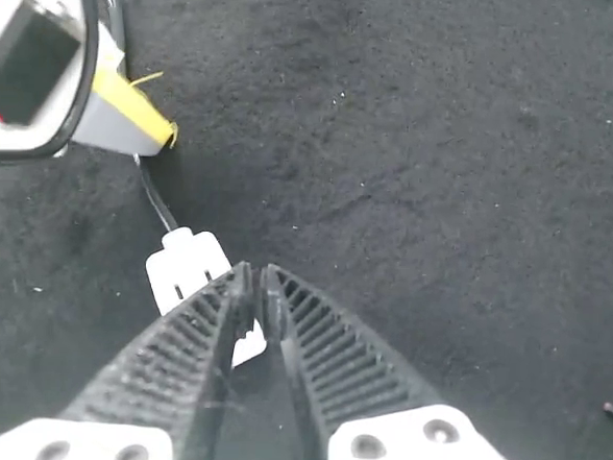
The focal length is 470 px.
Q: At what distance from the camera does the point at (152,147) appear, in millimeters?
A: I'd estimate 192 mm.
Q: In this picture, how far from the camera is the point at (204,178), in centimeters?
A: It's roughly 20.5 cm from the lens.
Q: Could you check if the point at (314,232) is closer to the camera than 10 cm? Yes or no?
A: no
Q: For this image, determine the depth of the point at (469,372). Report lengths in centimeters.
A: Around 18.6 cm.
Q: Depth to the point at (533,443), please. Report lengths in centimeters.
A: I'd say 18.0 cm.
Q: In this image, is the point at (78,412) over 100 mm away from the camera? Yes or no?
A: no
